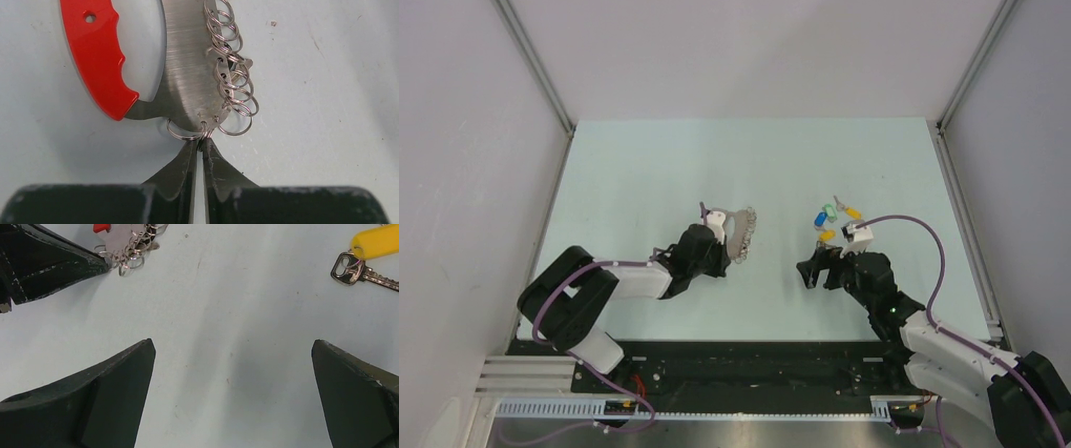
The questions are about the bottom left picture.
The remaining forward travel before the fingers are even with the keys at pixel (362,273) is 7.3 centimetres.
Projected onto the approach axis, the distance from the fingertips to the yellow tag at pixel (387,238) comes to 9.0 centimetres.
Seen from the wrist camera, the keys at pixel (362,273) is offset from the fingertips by 9.5 centimetres right.
